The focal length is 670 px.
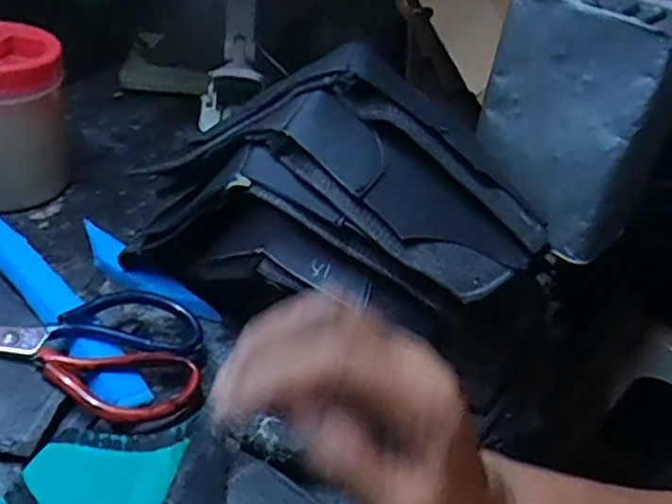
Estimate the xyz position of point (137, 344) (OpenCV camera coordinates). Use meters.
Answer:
(-0.139, 0.064, 0.466)

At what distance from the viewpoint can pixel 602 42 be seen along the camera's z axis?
53.9 centimetres

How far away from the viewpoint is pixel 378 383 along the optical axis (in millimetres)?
226

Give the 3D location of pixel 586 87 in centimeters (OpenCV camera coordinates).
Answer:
(21.3, -14.0, 56.9)

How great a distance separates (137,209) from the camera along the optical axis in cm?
64.3

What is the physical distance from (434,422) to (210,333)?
1.069ft

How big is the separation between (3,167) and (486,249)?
0.42 m

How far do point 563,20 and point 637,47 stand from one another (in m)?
0.06

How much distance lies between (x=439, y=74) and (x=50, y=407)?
55.8cm

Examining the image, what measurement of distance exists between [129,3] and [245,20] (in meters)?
0.14

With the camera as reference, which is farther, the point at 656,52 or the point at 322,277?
the point at 656,52

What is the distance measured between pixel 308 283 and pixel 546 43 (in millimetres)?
330

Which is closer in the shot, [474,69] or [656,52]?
[656,52]

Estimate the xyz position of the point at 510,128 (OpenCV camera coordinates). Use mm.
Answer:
(166, -118, 639)

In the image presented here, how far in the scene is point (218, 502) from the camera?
35.4 centimetres

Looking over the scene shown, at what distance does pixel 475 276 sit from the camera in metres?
0.41

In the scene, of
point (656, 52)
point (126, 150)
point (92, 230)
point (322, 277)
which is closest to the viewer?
point (322, 277)

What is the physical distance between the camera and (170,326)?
519 millimetres

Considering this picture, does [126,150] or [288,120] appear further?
[126,150]

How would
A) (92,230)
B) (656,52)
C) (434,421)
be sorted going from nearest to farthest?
(434,421) → (656,52) → (92,230)

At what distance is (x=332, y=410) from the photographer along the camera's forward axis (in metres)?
0.22

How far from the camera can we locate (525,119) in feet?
2.05

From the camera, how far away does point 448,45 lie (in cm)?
78.8
